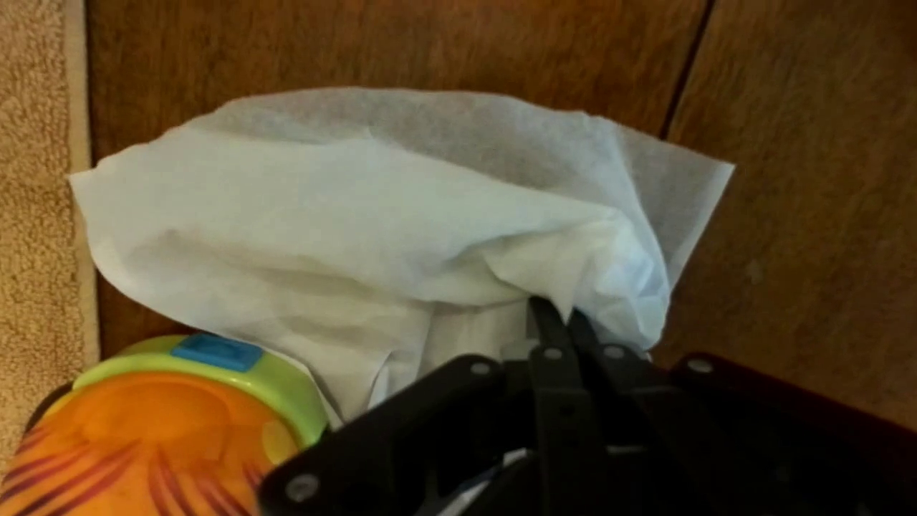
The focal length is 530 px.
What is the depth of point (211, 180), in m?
0.153
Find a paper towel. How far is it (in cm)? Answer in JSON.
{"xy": [322, 207], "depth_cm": 15.3}
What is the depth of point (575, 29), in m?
0.149
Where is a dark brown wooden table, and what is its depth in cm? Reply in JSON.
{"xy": [795, 287], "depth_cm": 16.6}
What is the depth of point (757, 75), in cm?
15.0
